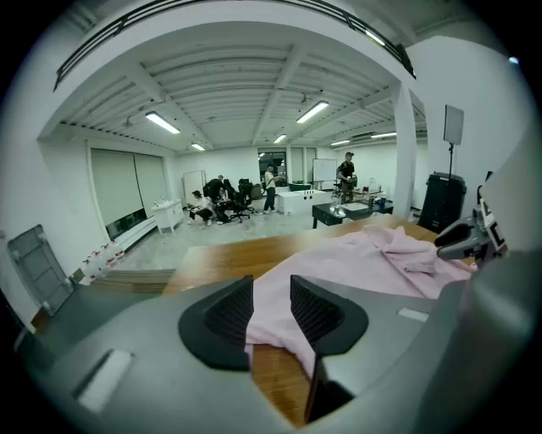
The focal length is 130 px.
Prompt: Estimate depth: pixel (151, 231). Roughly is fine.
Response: 3.2 metres.

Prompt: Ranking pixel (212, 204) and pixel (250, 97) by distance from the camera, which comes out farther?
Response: Pixel (212, 204).

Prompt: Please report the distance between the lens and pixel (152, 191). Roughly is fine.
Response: 3.6 metres.

